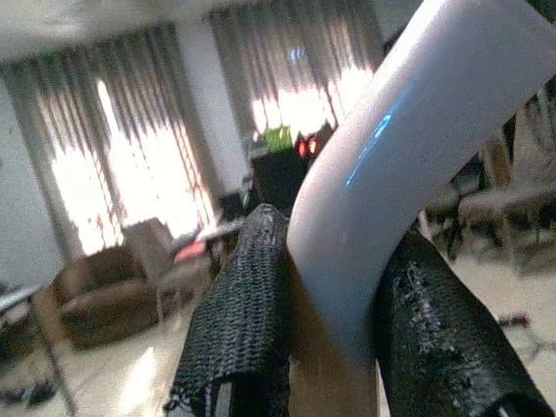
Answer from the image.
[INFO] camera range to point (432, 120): 0.068m
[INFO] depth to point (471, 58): 0.067m
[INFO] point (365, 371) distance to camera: 0.079m
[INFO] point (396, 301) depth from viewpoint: 0.067m
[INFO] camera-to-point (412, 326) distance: 0.061m
